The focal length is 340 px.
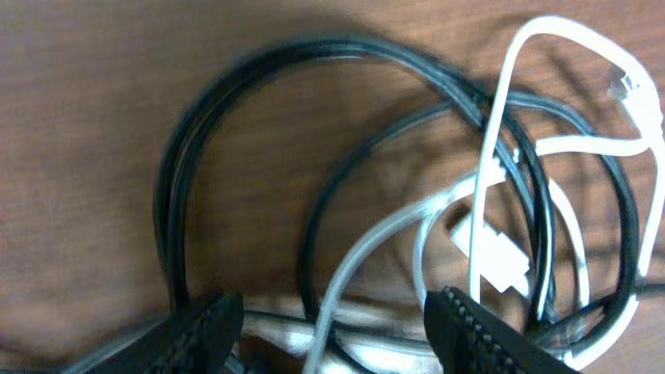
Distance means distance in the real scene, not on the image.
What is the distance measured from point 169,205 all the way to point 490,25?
13.0 centimetres

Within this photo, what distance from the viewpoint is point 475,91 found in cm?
12.2

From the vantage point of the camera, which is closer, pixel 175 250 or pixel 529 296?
pixel 175 250

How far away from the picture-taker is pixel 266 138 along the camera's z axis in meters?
0.112

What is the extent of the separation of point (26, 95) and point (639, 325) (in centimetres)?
23.6

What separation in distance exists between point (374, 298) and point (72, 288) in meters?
0.097

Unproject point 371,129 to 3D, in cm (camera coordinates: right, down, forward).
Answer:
(1.3, -2.0, 11.8)

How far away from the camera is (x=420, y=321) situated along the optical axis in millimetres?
121

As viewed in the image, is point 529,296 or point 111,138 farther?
point 529,296

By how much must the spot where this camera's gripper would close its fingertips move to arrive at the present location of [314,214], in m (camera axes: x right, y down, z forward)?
(-0.006, -0.024, 0.020)

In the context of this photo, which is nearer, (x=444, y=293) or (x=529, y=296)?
(x=444, y=293)

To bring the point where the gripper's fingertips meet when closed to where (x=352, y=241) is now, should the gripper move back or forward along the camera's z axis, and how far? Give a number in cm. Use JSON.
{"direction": "forward", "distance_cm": 2.2}

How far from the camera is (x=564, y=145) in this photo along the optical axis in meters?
0.127

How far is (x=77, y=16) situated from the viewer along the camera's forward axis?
0.338 ft

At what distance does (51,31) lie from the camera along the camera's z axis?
0.334ft

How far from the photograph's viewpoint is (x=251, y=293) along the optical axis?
112 mm

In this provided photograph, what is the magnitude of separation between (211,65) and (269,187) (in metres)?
0.044

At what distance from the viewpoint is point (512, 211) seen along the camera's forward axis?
0.127m

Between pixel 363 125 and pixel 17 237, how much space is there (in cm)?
11.3

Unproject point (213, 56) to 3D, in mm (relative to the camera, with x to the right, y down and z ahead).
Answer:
(-40, -43, 109)

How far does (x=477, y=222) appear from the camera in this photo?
0.381ft

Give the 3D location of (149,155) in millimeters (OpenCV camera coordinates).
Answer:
(-59, -10, 106)

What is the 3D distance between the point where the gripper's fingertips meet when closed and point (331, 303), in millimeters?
22

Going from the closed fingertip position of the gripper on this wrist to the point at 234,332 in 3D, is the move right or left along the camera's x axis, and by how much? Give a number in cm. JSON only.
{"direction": "left", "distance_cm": 2.9}

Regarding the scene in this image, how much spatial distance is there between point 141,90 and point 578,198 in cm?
16.3
